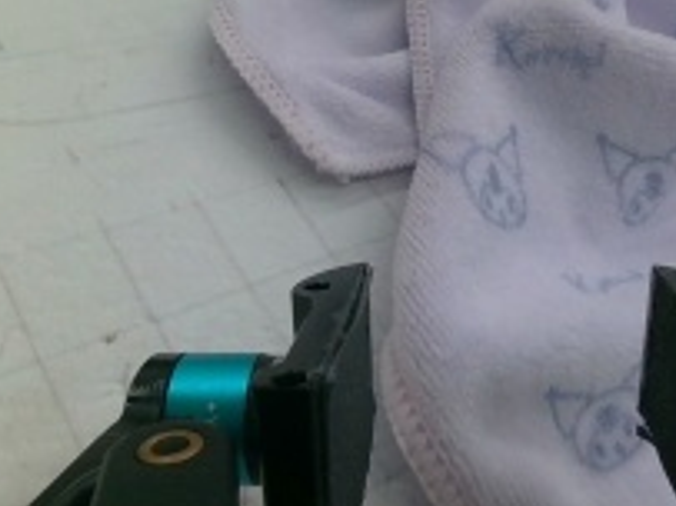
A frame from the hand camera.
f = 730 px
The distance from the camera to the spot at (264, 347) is 5.5 in.
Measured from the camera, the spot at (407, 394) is 4.3 in away.
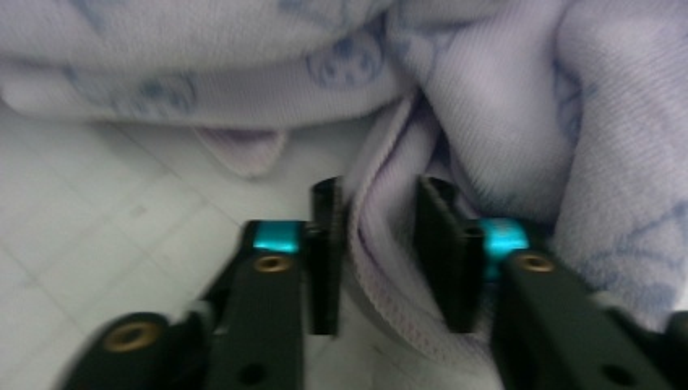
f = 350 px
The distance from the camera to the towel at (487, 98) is 3.2 in.
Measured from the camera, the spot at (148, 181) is 4.6 in away.
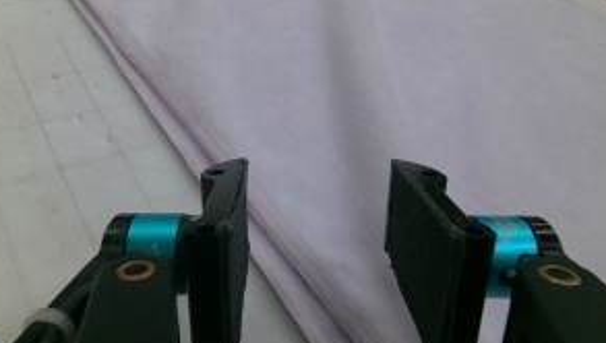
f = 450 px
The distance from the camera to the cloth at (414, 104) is 8.7 in.
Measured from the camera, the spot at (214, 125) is 6.9 in away.
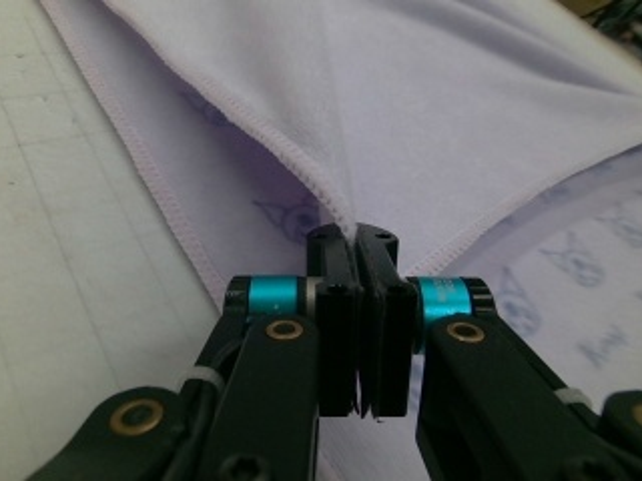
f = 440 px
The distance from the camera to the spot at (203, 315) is 4.8 in.
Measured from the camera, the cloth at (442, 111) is 9.0 in away.
